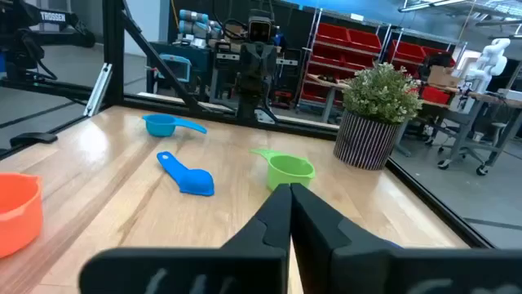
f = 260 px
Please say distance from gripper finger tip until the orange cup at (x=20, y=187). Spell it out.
thirteen inches
